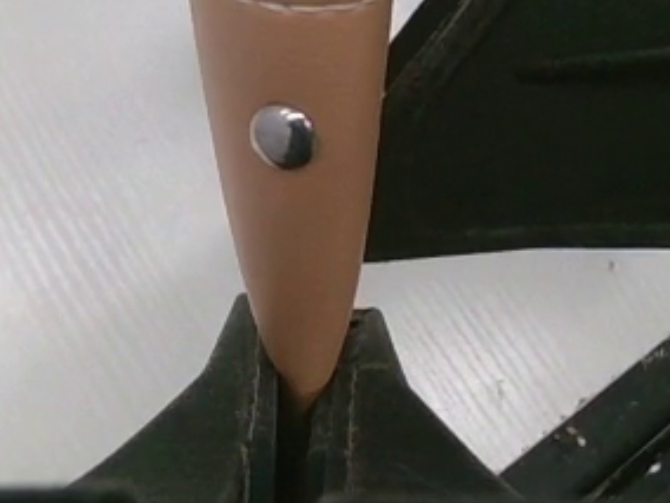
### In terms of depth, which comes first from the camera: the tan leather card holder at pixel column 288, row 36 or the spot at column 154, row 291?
the tan leather card holder at pixel column 288, row 36

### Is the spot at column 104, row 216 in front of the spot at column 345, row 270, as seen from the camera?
no

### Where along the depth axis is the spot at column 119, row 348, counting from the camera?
30.4 cm

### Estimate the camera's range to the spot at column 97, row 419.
30.0 cm

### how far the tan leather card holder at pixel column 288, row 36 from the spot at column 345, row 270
3.1 cm

